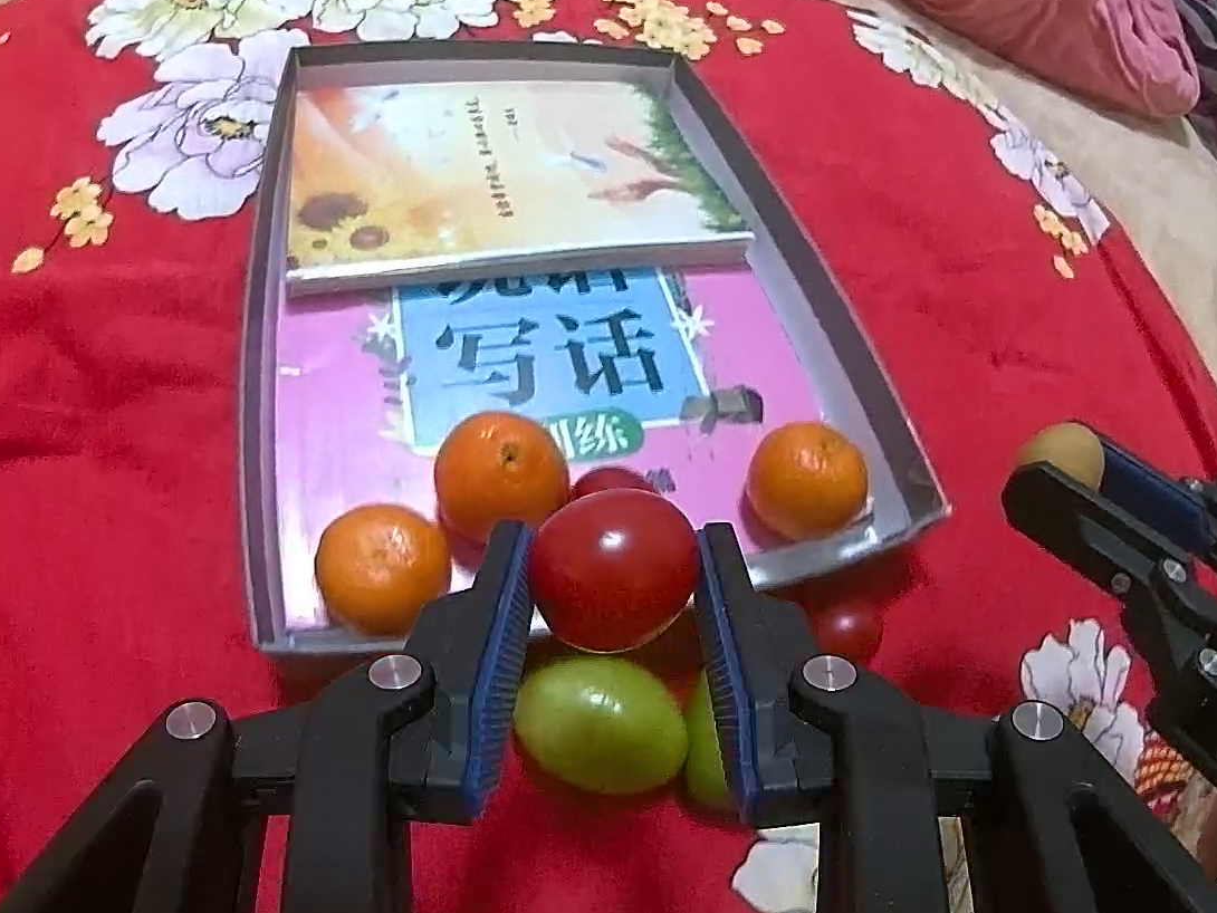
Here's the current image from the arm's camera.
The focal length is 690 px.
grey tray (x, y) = [859, 336]
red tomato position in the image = [613, 573]
